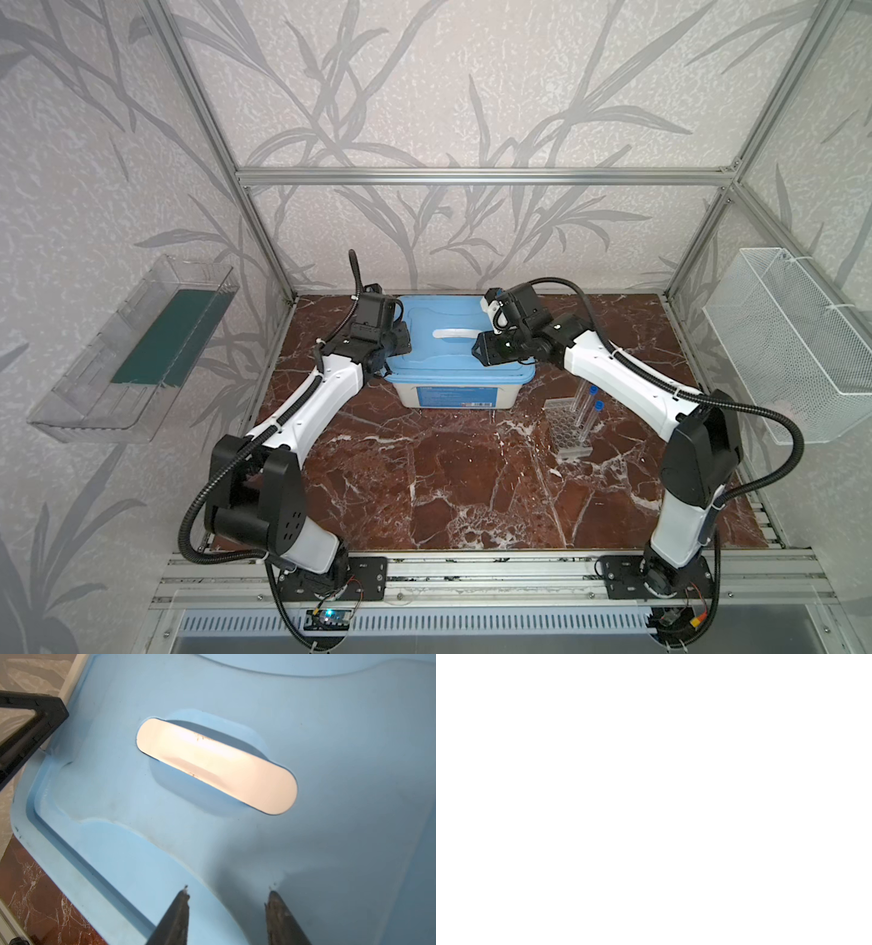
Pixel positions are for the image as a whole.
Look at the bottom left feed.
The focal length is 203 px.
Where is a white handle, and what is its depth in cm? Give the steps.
Pixel: (215, 765)
Edge pixels: (208, 784), (226, 744)
Apparent span = √((226 - 208)² + (784 - 744)²) = 44 px
Actual span ≈ 2.5 cm
Distance from the camera = focal length × actual span / apparent span = 203 × 2.5 / 44 = 11.5 cm
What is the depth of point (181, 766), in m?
0.13
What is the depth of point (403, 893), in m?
0.08
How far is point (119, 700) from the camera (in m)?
0.16
